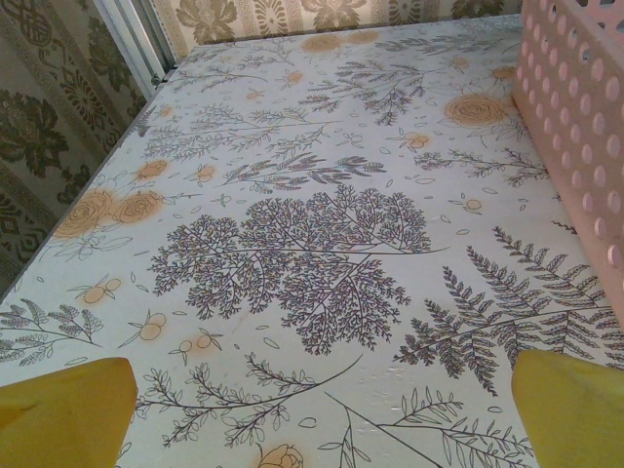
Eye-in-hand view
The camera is 160 millimeters above the table.
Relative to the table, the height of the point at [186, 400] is 0 millimeters.
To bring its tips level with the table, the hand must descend 67 millimeters.
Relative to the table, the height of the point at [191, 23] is 16 millimeters.
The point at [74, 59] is 34 millimeters above the table.
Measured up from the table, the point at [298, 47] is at 0 millimeters.
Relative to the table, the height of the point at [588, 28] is 81 millimeters.
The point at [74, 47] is 42 millimeters above the table.
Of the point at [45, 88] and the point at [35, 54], the point at [45, 88] is lower.
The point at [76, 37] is 47 millimeters above the table.
